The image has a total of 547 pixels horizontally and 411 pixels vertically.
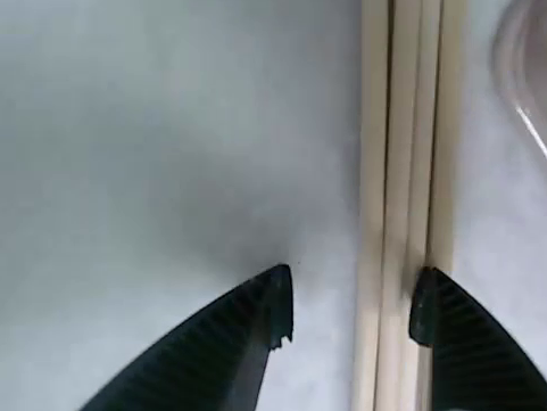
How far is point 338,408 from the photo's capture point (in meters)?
0.156

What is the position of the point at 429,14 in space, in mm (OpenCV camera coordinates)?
(39, -48, 126)

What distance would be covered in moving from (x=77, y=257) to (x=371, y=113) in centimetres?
8.4

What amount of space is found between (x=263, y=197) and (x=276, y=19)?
0.149 feet

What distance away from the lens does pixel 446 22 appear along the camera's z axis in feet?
0.420

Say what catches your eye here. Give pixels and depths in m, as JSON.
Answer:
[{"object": "table", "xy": [114, 96], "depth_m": 0.129}, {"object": "loose chopsticks", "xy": [409, 151], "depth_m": 0.135}]

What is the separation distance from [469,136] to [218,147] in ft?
0.223

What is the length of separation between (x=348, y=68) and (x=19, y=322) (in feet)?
0.350

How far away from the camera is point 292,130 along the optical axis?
0.134m

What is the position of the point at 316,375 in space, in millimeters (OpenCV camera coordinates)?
(13, 50, 153)

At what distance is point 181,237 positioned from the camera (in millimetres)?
139

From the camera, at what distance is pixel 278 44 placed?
129 millimetres

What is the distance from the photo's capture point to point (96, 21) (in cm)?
12.4

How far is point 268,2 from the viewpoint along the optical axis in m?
0.126

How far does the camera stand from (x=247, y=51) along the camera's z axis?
128 mm
